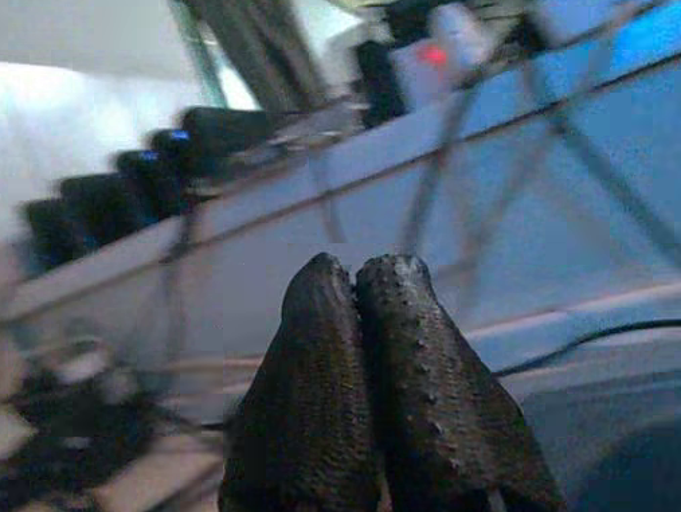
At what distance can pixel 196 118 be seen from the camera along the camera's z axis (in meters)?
0.59

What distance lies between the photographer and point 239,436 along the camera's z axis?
0.211ft

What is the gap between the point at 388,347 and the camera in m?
0.07

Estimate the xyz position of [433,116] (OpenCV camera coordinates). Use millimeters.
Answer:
(72, -110, 428)

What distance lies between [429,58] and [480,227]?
15.9 centimetres

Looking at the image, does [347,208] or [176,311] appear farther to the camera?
[176,311]

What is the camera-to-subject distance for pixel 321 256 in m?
0.10

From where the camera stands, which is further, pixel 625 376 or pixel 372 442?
pixel 625 376

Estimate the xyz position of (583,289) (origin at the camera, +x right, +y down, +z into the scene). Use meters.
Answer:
(0.190, 0.027, 0.433)

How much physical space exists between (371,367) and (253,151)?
1.346 feet

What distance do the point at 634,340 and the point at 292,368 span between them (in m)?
0.42

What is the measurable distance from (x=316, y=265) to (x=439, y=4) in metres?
0.44

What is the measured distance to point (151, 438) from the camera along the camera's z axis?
1.971ft

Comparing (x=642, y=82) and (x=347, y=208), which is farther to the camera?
(x=347, y=208)

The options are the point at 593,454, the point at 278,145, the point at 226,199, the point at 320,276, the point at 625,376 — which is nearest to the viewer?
the point at 320,276

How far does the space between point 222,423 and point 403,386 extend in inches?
20.14

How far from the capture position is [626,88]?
1.241 ft

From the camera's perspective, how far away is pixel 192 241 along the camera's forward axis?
0.55 m

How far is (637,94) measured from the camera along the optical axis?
0.38 m

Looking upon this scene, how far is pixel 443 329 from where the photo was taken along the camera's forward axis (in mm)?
73

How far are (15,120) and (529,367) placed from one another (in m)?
0.84

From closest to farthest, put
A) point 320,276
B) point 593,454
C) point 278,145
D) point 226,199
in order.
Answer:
point 320,276
point 593,454
point 278,145
point 226,199

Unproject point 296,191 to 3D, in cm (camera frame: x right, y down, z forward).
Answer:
(-4.2, -5.9, 49.4)
